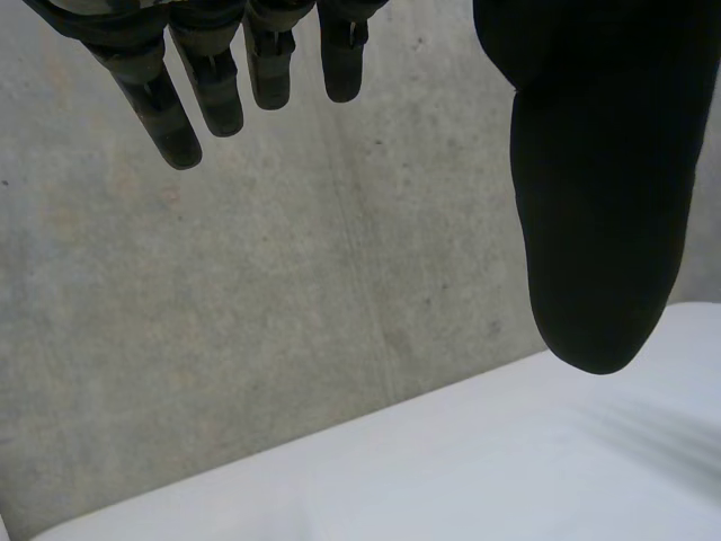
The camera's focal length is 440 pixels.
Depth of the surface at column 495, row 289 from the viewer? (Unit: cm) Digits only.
78.1
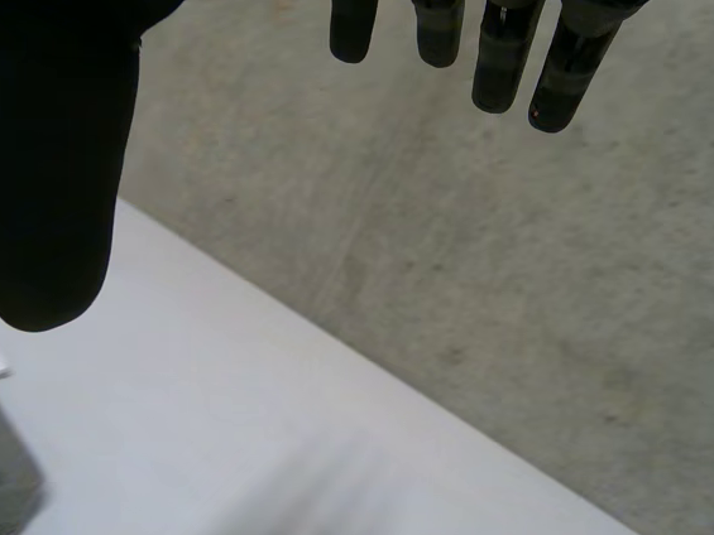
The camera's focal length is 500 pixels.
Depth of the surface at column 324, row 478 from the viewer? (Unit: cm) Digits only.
44.0
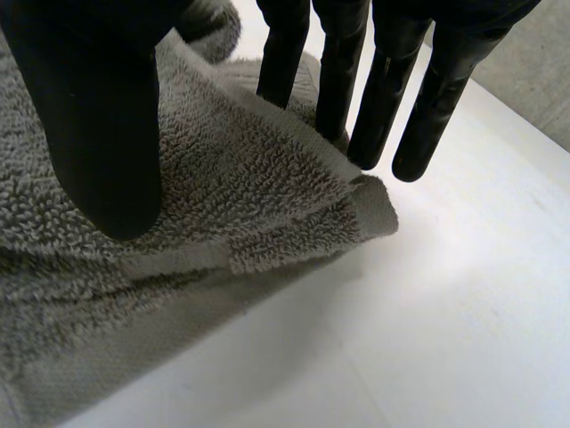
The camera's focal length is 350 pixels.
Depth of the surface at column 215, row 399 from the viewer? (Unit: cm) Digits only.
12.0
